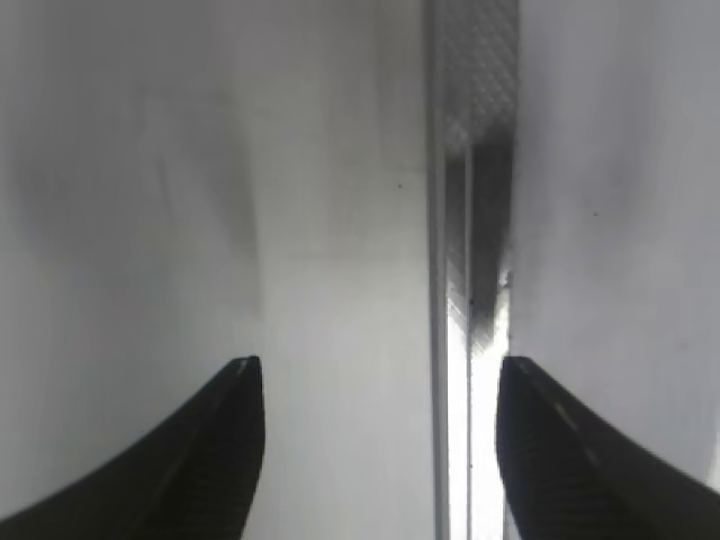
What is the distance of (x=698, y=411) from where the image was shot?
15.6 centimetres

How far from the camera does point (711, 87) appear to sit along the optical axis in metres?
0.127

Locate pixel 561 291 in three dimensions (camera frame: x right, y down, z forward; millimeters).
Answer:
(52, 10, 144)

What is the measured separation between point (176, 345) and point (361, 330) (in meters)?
0.052

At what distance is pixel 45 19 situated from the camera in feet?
0.417

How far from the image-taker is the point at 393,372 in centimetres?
15.6

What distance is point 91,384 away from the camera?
0.521 feet

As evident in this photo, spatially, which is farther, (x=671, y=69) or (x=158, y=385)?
(x=158, y=385)

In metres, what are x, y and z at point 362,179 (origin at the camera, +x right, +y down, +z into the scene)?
(0.001, -0.018, 0.137)

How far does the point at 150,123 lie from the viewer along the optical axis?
0.133 meters

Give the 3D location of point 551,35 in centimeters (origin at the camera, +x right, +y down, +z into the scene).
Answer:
(4.2, -4.8, 12.4)

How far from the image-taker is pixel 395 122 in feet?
0.432

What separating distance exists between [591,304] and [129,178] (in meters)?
0.122

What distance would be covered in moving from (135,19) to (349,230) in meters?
0.069

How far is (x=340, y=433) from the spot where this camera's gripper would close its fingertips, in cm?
4.8

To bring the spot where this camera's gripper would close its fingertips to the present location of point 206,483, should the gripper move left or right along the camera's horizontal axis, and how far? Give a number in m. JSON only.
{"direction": "left", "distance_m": 0.027}

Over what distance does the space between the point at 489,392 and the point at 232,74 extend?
0.107m

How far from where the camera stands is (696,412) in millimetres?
156

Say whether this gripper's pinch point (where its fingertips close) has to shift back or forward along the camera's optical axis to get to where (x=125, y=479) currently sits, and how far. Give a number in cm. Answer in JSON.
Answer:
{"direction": "back", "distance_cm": 4.5}

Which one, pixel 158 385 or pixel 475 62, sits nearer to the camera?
pixel 475 62

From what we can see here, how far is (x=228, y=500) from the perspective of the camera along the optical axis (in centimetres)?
9.8

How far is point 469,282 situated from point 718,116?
0.225ft

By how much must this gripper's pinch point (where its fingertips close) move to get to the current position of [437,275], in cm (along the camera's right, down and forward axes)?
(1.7, -2.9, 2.5)
